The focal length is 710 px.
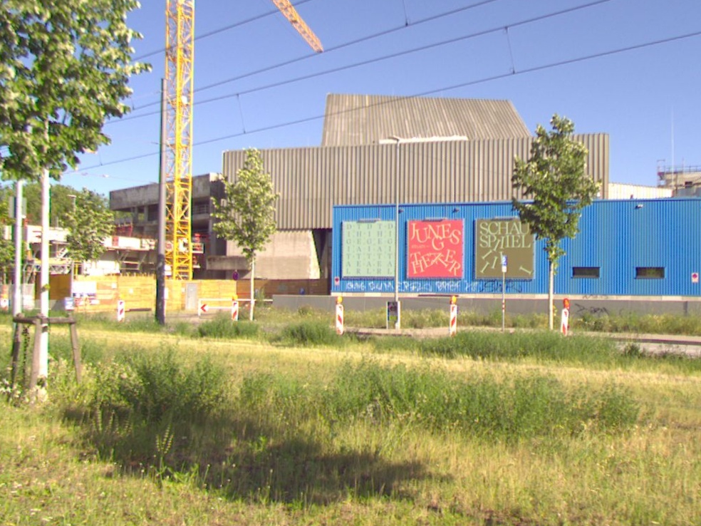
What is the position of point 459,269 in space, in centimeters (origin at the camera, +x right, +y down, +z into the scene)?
(824, 51, 5281)

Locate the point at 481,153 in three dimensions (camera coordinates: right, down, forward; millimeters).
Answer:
(13627, -10976, 72512)

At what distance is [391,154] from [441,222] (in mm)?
23944

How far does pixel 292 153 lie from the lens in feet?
262

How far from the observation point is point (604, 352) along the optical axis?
48.6 feet

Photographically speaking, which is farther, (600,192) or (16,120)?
(600,192)

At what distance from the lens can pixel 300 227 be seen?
259 feet

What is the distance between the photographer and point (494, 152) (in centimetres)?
7207

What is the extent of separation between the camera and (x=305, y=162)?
3117 inches

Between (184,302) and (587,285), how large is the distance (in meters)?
33.1

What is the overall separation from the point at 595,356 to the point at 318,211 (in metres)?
64.5

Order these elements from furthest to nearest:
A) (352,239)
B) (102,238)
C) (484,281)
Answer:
(352,239) → (484,281) → (102,238)

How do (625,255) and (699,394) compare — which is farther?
(625,255)

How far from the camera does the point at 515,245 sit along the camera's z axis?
51.5 meters

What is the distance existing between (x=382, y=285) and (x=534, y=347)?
4023 cm

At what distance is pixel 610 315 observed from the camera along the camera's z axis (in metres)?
31.1

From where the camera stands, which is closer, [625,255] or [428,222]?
[625,255]

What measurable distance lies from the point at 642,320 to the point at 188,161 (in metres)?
58.2

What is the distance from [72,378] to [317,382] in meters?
3.61

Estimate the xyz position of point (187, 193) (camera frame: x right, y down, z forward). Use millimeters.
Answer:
(-17213, -7204, 77688)

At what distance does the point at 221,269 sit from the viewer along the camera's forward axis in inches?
3200

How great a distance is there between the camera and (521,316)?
3403 centimetres

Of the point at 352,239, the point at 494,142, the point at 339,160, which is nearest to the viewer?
the point at 352,239
